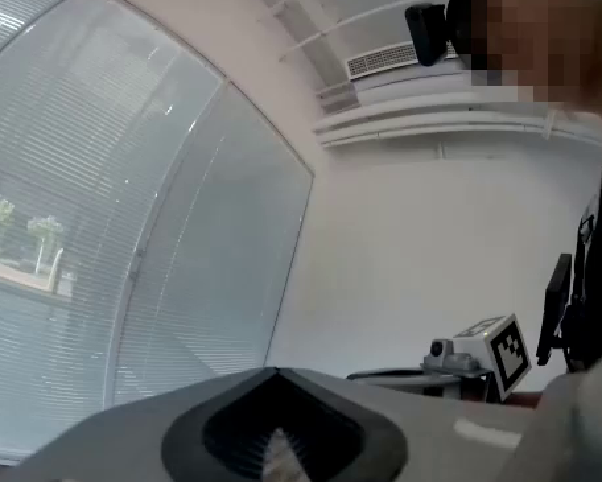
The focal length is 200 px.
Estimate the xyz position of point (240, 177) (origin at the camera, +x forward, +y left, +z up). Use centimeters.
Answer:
(123.0, 37.7, 41.5)

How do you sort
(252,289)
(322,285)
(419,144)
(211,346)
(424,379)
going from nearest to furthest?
1. (424,379)
2. (211,346)
3. (252,289)
4. (322,285)
5. (419,144)

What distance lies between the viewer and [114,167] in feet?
2.06

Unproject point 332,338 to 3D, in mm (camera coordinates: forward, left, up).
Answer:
(1326, -236, -695)

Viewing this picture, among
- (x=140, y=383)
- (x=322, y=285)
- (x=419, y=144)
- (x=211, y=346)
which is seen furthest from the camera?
(x=419, y=144)

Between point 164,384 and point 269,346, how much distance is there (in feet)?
2.79

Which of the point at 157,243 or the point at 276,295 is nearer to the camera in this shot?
the point at 157,243

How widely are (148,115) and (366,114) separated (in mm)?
1690

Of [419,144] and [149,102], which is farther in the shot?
[419,144]

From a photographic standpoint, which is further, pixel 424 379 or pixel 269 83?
pixel 269 83

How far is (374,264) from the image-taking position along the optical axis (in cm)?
146.2

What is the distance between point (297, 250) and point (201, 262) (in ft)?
2.93

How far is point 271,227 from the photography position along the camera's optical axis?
1462 mm

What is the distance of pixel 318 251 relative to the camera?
1.68 metres

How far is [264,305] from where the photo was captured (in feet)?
4.58

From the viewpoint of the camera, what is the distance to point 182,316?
34.60 inches

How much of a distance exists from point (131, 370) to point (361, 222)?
1820 millimetres

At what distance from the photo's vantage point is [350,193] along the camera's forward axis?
1.83 m

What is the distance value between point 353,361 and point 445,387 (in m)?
1.31

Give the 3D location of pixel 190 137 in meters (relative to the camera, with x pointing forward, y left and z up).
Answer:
(0.934, 0.574, 0.575)

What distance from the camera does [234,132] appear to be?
3.866 feet

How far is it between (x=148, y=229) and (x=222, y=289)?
1.779ft

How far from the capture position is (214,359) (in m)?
1.01
